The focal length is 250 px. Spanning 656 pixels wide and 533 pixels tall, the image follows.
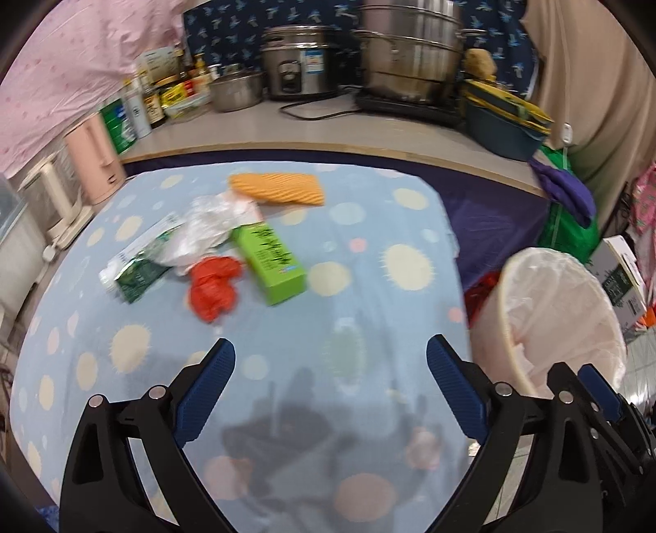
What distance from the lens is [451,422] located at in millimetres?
172

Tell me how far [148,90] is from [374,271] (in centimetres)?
98.1

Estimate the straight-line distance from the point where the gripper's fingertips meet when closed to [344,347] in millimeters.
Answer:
96

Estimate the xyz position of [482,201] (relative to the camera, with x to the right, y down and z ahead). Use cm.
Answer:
(37.7, -15.8, 52.0)

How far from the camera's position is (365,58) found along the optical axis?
463mm

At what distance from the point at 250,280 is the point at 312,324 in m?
0.086

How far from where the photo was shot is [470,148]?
1.441 feet

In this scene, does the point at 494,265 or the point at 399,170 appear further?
the point at 494,265

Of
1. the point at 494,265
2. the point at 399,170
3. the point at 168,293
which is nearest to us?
the point at 168,293

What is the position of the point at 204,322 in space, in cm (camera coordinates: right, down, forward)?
(-12.6, 5.7, 22.9)

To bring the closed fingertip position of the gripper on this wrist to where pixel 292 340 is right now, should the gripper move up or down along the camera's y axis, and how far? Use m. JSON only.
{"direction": "down", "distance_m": 0.033}

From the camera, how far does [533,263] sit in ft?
0.848

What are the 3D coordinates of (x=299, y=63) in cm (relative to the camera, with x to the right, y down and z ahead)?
(-8.1, -56.6, 53.3)

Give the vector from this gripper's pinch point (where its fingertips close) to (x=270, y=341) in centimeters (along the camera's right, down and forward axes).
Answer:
(-5.3, 3.4, 8.9)

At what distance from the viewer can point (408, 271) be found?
27.3 cm

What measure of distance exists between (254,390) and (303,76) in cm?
74.6

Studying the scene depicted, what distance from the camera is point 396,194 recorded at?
1.187ft

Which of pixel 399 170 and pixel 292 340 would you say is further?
pixel 399 170

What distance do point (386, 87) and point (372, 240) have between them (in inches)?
18.33

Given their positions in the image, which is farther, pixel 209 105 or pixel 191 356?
pixel 209 105

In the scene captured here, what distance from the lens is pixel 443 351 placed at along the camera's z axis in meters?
0.091

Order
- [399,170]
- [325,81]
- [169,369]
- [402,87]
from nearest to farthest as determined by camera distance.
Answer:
[169,369] < [399,170] < [402,87] < [325,81]

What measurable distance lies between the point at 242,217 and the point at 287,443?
24.0cm

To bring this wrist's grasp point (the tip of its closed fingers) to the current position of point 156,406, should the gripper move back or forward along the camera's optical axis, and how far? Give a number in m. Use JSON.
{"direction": "back", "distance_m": 0.074}

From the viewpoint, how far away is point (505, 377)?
0.180 meters

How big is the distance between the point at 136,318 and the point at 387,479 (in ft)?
0.987

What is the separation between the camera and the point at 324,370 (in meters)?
0.204
